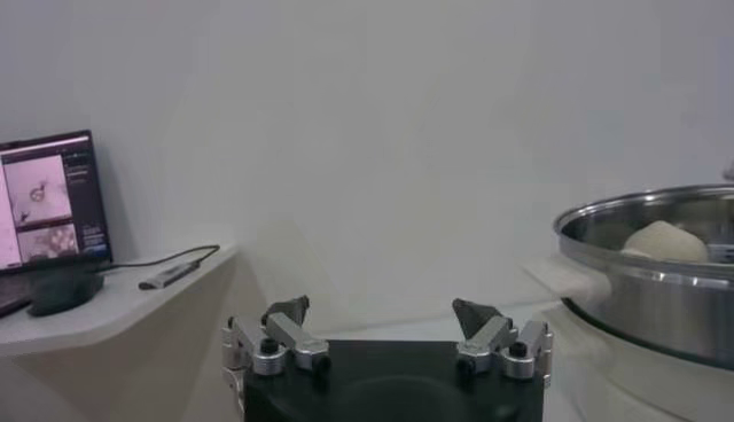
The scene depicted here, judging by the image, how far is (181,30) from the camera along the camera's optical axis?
67.3 cm

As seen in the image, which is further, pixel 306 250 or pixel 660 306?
pixel 306 250

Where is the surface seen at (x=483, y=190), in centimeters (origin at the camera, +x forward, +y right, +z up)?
(67.1, 20.4, 3.9)

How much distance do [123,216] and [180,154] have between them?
174mm

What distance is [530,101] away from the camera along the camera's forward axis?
643mm

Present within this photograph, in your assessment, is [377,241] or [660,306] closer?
[660,306]

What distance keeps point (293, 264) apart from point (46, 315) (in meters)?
0.364

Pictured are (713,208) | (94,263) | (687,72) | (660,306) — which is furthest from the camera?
(94,263)

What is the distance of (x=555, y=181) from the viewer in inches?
25.93

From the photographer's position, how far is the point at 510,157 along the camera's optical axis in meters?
0.659

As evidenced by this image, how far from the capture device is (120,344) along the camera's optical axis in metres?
0.778

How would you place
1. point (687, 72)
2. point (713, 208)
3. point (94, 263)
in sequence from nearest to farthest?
1. point (713, 208)
2. point (687, 72)
3. point (94, 263)

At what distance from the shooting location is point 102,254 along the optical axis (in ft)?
2.298

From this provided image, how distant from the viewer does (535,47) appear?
24.80 inches

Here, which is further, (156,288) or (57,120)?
(57,120)

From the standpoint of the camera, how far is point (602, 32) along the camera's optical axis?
61.8 centimetres

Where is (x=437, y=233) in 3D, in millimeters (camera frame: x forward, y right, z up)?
(689, 125, -38)

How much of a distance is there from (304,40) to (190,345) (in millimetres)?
634

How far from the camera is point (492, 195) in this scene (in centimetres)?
67.1

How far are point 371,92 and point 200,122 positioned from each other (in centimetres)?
32.0

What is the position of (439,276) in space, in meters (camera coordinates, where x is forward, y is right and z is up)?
(0.701, 0.132, -0.119)

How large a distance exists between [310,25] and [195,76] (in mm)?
229

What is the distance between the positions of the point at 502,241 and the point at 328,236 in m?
0.319
